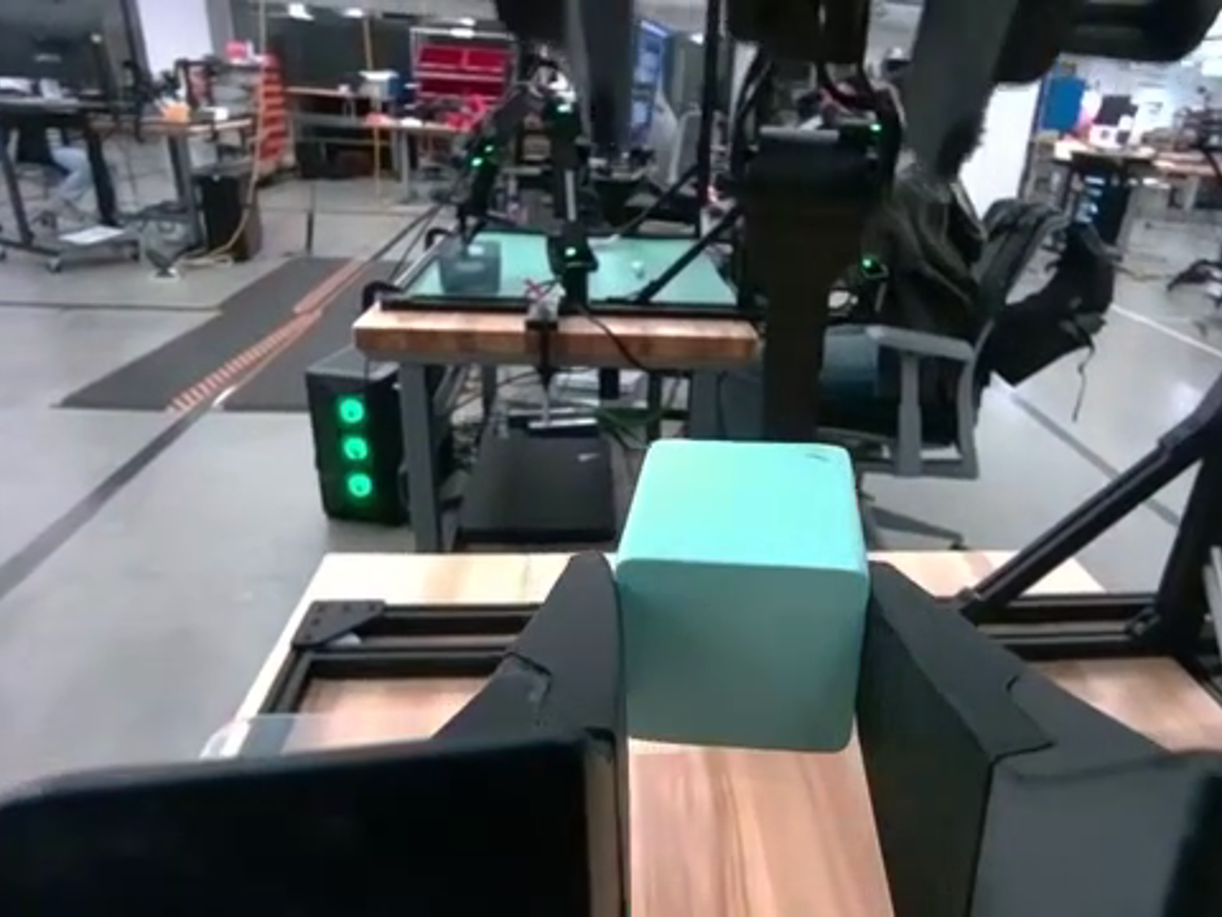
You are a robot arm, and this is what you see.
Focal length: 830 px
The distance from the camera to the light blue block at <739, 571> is 10cm.
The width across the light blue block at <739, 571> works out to 3cm.
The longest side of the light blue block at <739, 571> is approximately 4cm.
